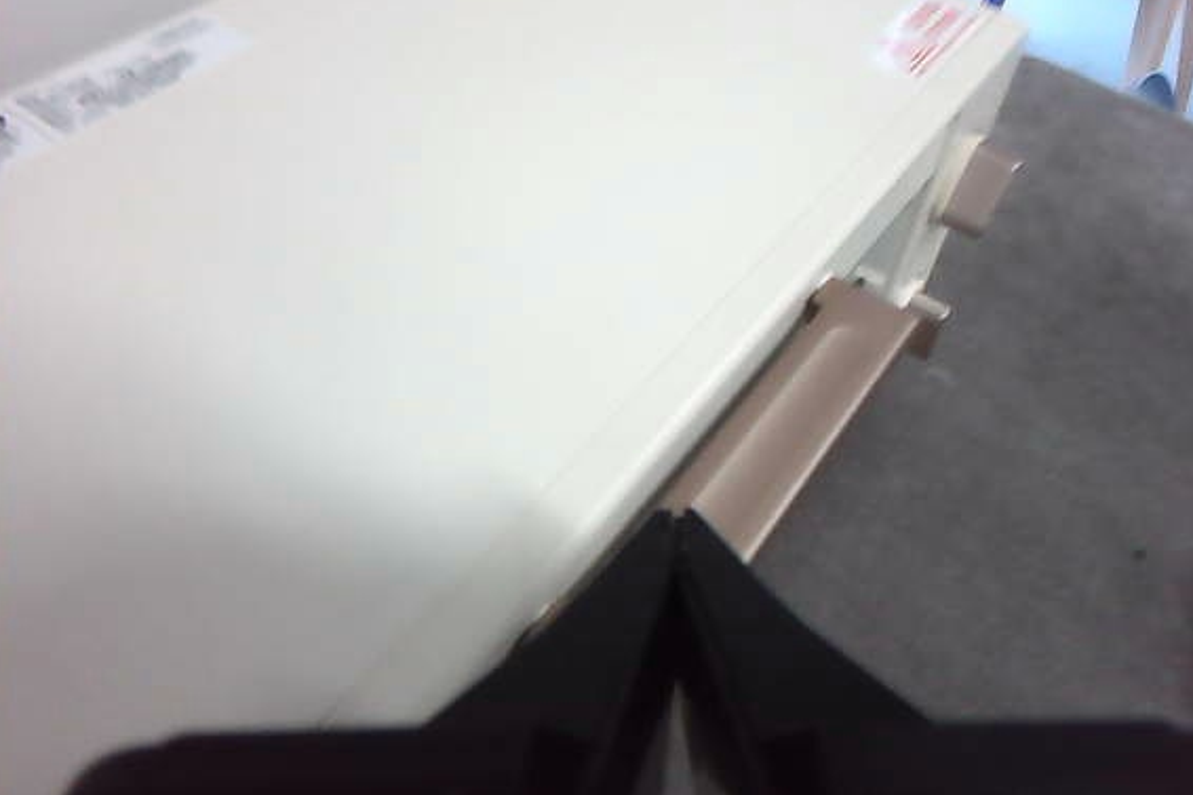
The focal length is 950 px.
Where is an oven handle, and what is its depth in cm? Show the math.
Location: (795, 422)
Endpoints: (758, 381), (836, 441)
Apparent size = √((836 − 758)² + (441 − 381)²) = 98 px
Physical size ≈ 2.4 cm
Distance = focal length × physical size / apparent size = 950 × 2.4 / 98 = 23.3 cm
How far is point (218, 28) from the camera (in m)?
0.284
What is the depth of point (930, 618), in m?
0.402
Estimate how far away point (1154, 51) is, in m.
1.619
